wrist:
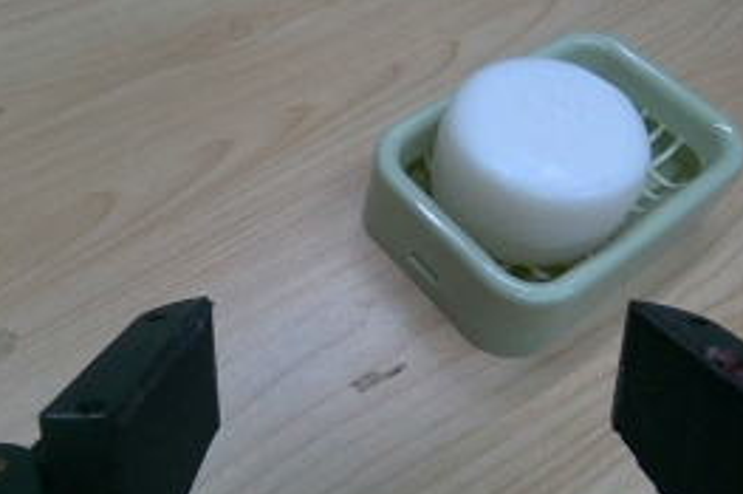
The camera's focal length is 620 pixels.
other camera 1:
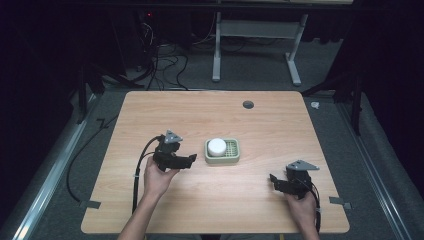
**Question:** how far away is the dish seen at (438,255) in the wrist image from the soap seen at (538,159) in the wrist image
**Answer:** 41 millimetres.

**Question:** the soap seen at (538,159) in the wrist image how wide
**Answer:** 66 millimetres.

